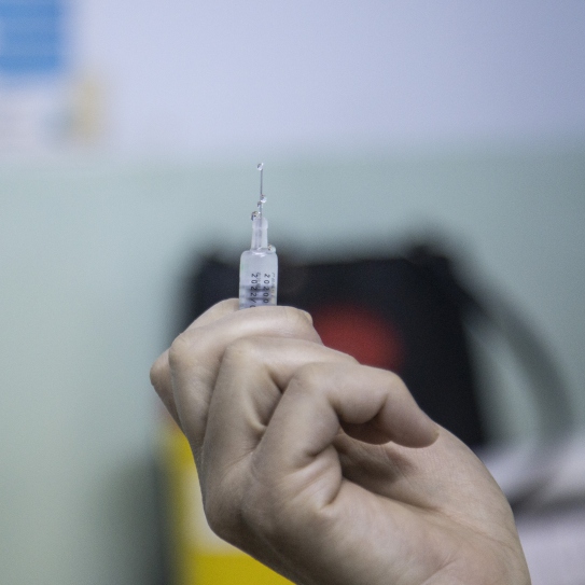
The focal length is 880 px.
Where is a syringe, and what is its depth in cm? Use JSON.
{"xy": [259, 262], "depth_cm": 31.6}
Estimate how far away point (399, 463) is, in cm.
31.7
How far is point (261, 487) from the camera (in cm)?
27.9
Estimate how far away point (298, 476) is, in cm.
27.4
